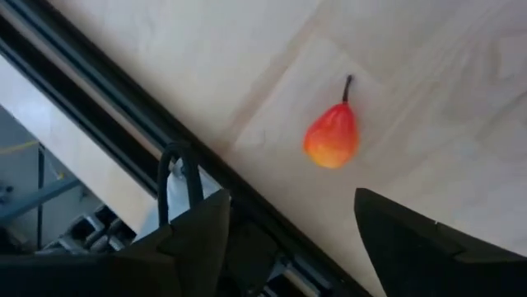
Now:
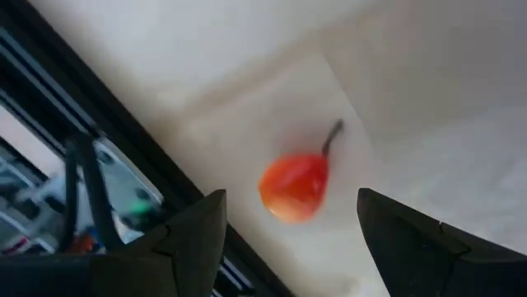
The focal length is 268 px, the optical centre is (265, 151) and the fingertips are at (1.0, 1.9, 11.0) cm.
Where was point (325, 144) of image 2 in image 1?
[344, 94]
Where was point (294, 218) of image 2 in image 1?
[337, 158]
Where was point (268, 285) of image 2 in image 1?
[344, 285]
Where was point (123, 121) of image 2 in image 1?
[193, 143]
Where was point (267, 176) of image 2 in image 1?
[306, 135]
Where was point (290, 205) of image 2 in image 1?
[331, 148]
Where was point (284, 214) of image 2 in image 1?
[328, 157]
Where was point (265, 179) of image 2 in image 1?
[306, 137]
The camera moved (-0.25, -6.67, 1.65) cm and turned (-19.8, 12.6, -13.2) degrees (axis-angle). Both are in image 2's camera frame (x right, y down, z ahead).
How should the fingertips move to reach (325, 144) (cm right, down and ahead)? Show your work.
Match in image 1: (344, 94)
Lens distortion: small
With the camera's turn undone = (344, 94) rotated by (19.8, -12.6, 13.2) degrees = (312, 7)
Parallax in y = 7 − 144 = -137 px
Pixels from centre = 7 − 151 = -144 px
Depth = (focal length × move down − pixels from centre × move ahead) ÷ parallax = (268 × (-6.67) − (-144) × 1.65) ÷ (-137) = (-1787.56 − (-237.6)) ÷ (-137) = -1549.96 ÷ (-137) = 11.3 cm
Right of the camera = (x − centre x) × depth ÷ focal length = (325 − 265) × 11.3 ÷ 268 = 2.5 cm
Down from the camera = (y − centre y) × depth ÷ focal length = (144 − 151) × 11.3 ÷ 268 = -0.3 cm
Offset = (right, down, depth) − fingertips = (2.5, -0.3, 11.3) − (1.0, 1.9, 11.0) = (1.5, -2.2, 0.3) cm
Between the fingers? no
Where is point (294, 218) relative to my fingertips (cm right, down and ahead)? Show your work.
Match in image 1: (337, 158)
Lens distortion: small
With the camera's turn undone = (337, 158) rotated by (19.8, -12.6, 13.2) degrees = (285, 74)
Parallax in y = 74 − 218 = -144 px
Pixels from centre = 74 − 151 = -77 px
Depth = (focal length × move down − pixels from centre × move ahead) ÷ parallax = (268 × (-6.67) − (-77) × 1.65) ÷ (-144) = (-1787.56 − (-127.05)) ÷ (-144) = -1660.51 ÷ (-144) = 11.5 cm
Right of the camera = (x − centre x) × depth ÷ focal length = (294 − 265) × 11.5 ÷ 268 = 1.2 cm
Down from the camera = (y − centre y) × depth ÷ focal length = (218 − 151) × 11.5 ÷ 268 = 2.9 cm
Offset = (right, down, depth) − fingertips = (1.2, 2.9, 11.5) − (1.0, 1.9, 11.0) = (0.2, 1.0, 0.5) cm
Between the fingers? maybe
